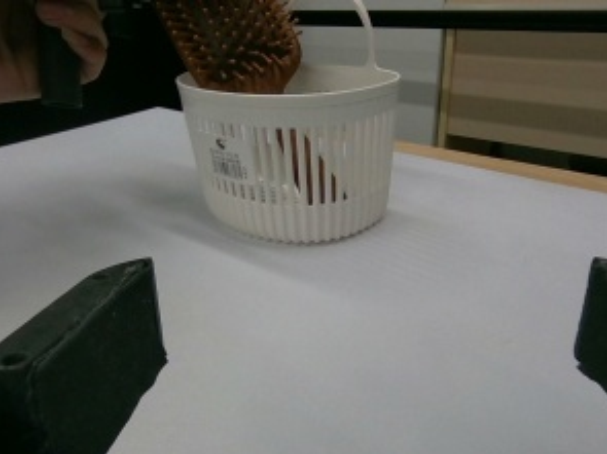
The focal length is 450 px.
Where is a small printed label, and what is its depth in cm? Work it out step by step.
Position in the image: (233, 163)
Opposite edges: (225, 177), (233, 138)
Size in the image = √((233 − 225)² + (177 − 138)²) = 40 px
Physical size ≈ 2.7 cm
Depth = focal length × physical size ÷ size in the image = 450 × 2.7 ÷ 40 = 30.4 cm
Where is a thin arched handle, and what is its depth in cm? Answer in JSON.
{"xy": [367, 25], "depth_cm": 30.5}
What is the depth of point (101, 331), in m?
0.072
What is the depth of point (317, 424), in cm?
18.4
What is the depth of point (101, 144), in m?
0.532
